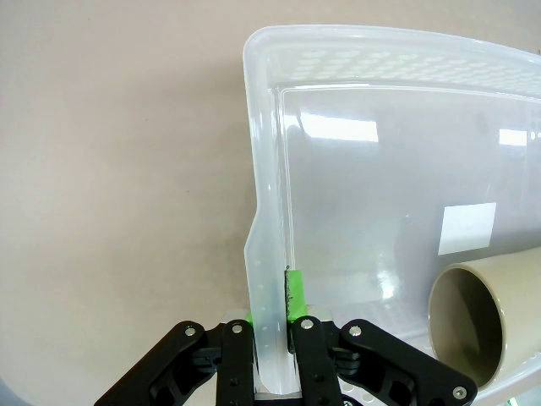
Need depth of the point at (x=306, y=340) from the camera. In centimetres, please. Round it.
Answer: 10 centimetres.
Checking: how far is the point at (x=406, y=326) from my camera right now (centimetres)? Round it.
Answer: 21 centimetres.
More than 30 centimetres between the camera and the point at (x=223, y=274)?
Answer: No.
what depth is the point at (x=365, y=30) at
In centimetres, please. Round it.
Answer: 9 centimetres.
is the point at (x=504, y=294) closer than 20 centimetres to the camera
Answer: Yes.
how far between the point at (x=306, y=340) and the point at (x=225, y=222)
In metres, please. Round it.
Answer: 0.11 metres.
